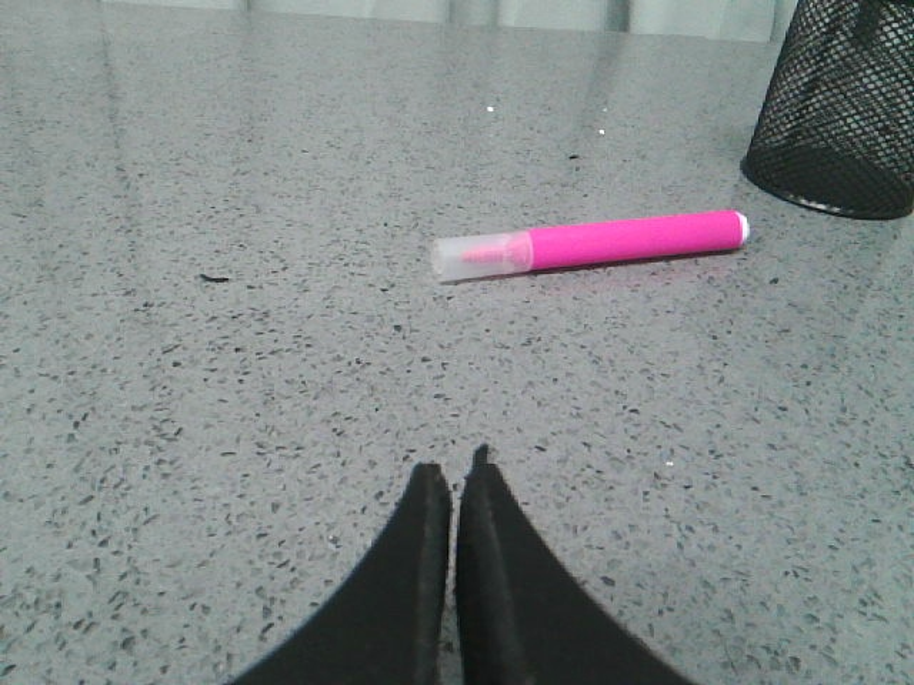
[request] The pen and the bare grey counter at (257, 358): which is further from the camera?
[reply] the pen
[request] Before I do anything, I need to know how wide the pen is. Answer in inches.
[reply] ~0.6 in
